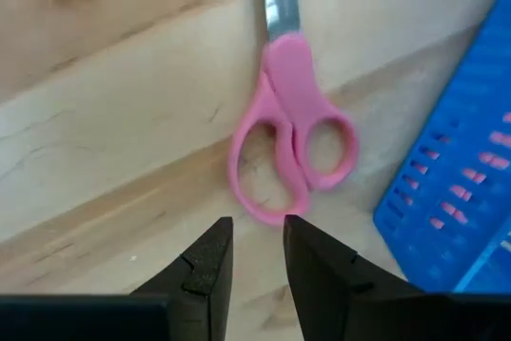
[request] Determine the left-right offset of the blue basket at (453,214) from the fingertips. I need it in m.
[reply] Right by 0.073 m.
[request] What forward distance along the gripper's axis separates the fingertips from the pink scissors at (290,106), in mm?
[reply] 24 mm.
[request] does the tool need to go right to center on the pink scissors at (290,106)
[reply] Yep.
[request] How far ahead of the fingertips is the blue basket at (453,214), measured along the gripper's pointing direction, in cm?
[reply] 0.6 cm.
